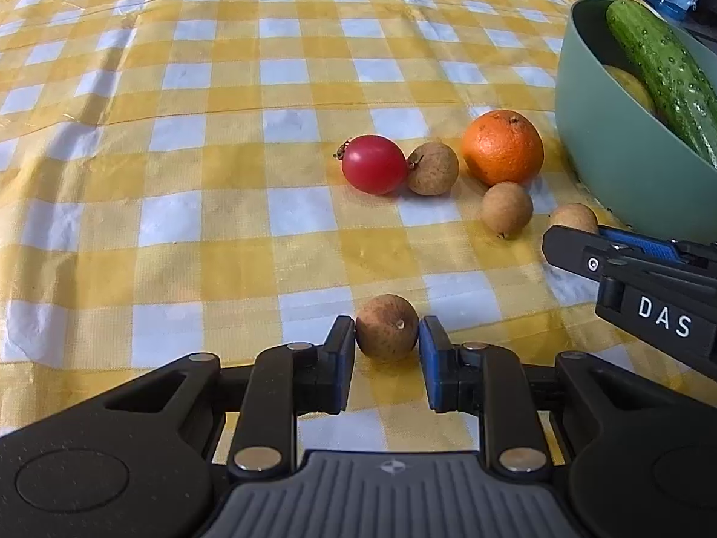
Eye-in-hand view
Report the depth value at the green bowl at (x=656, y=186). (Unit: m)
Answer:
0.195 metres
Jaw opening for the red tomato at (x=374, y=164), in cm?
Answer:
2.9 centimetres
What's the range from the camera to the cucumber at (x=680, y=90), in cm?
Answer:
21.2 centimetres
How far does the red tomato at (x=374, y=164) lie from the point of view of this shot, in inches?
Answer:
8.2 inches
